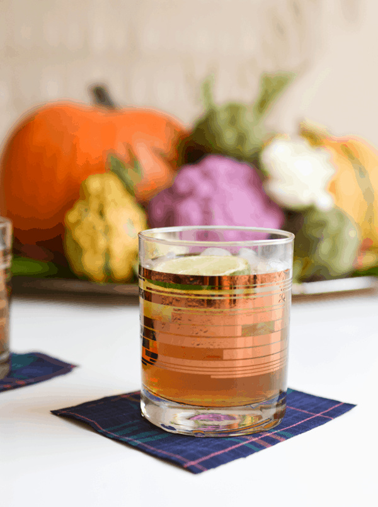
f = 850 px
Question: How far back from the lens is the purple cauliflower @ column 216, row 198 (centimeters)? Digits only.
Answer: 80.7

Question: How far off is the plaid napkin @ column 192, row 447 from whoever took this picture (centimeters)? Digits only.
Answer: 41.9

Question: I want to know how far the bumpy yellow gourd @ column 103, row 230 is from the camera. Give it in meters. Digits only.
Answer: 0.795

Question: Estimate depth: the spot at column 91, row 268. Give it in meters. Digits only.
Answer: 0.809

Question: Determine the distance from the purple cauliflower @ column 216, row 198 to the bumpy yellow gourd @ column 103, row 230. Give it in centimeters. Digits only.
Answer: 11.2

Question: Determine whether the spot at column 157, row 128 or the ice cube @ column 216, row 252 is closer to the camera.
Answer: ice cube @ column 216, row 252

